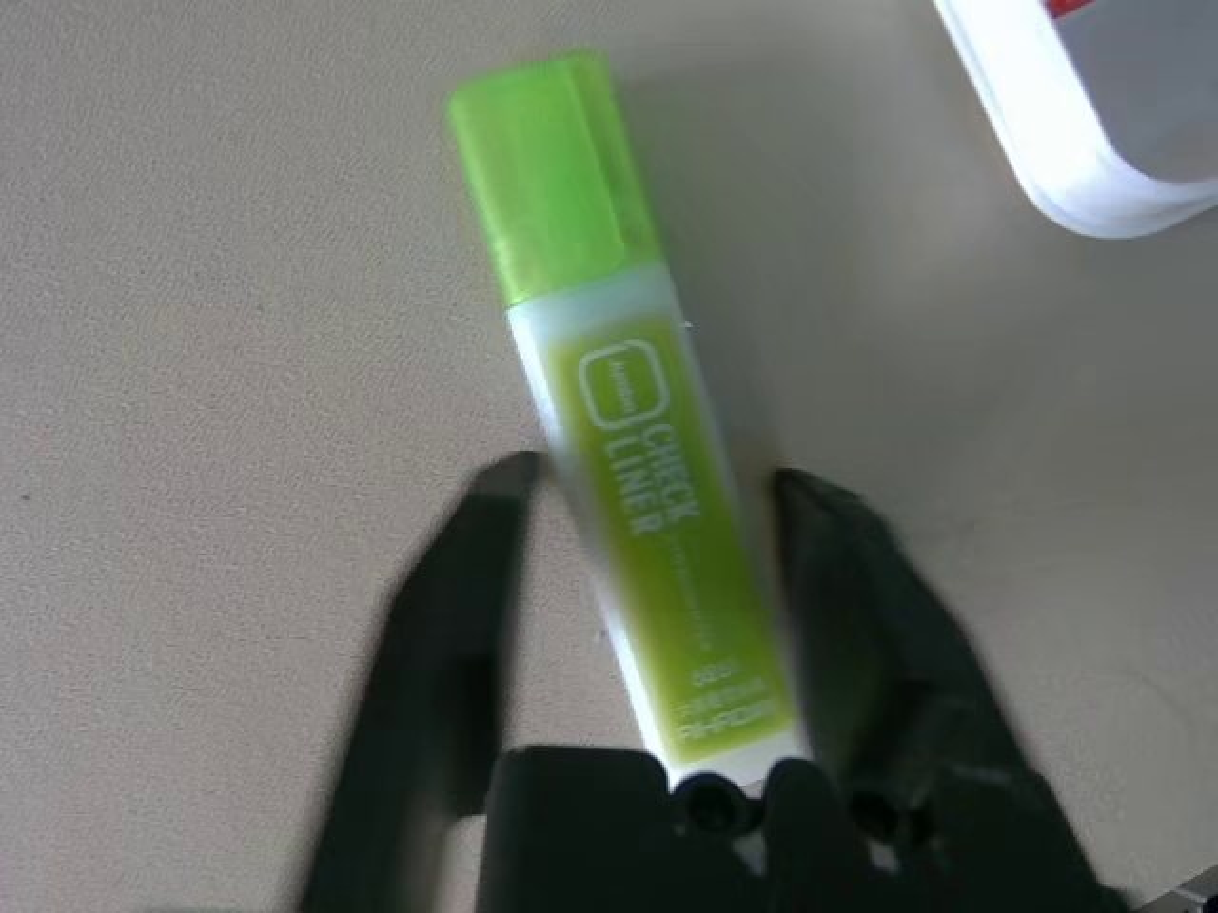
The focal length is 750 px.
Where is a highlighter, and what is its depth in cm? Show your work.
Pixel: (619, 407)
Endpoints: (551, 449), (707, 400)
Size in the image = sqrt((707 - 551)^2 + (449 - 400)^2) = 164 px
Physical size: about 2.3 cm
Depth = focal length * physical size / size in the image = 750 * 2.3 / 164 = 10.5 cm
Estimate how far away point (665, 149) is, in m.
0.12
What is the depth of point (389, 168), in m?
0.12
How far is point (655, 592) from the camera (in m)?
0.11
